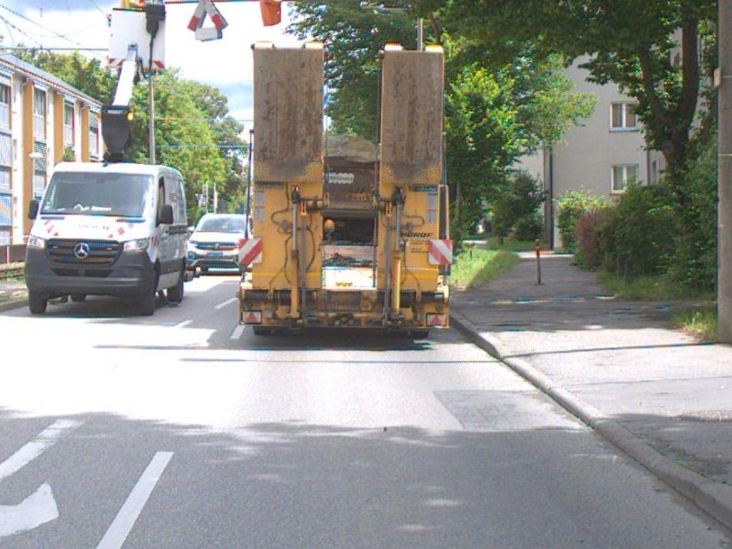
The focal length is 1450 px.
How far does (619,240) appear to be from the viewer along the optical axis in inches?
1170

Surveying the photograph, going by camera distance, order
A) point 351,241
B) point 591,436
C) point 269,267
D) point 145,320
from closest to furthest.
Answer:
1. point 591,436
2. point 269,267
3. point 145,320
4. point 351,241

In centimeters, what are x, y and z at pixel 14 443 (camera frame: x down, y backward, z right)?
(111, -1001, -241)

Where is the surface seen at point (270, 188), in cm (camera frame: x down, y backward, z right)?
(-96, -1695, -111)

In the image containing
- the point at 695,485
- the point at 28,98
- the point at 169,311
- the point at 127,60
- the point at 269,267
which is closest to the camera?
the point at 695,485

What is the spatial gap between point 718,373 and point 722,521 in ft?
20.5

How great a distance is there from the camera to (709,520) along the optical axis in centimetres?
764

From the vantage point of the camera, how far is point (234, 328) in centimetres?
2003

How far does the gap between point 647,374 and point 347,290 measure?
4474 mm

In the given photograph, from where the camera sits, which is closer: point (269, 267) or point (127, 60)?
point (269, 267)

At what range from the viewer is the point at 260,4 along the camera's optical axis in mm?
30417

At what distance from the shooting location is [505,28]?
76.4ft

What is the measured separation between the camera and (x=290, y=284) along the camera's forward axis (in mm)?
16994

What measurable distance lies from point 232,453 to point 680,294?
15445 mm

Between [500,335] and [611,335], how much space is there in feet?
4.88

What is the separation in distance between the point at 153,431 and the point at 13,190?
58771 millimetres

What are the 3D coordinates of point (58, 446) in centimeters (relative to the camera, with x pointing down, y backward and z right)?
(112, -993, -210)

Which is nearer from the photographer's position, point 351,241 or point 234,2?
point 351,241

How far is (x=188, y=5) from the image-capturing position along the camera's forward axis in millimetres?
31134

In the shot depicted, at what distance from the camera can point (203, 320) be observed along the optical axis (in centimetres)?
2155

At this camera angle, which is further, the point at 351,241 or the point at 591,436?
the point at 351,241

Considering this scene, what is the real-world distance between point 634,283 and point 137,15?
1158cm

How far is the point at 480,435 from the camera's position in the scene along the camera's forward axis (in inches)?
417
